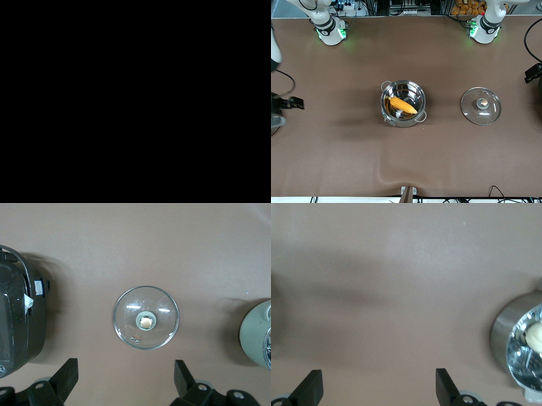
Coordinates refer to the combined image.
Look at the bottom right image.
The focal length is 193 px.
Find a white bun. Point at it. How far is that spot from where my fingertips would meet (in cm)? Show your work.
Where the fingertips would meet: pixel (379, 371), depth: about 16.4 cm
White bun: pixel (540, 336), depth: about 46.1 cm
Forward = object depth - fingertip depth = 46.1 - 16.4 = 29.7 cm
Right of the fingertips: about 36.9 cm
Down from the fingertips: about 2.3 cm
Straight-line distance = sqrt(forward^2 + right^2 + down^2) = sqrt(29.7^2 + 36.9^2 + 2.3^2) = 47.4 cm
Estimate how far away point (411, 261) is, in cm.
46.8
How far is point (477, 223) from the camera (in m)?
0.445
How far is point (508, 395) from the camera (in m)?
0.549
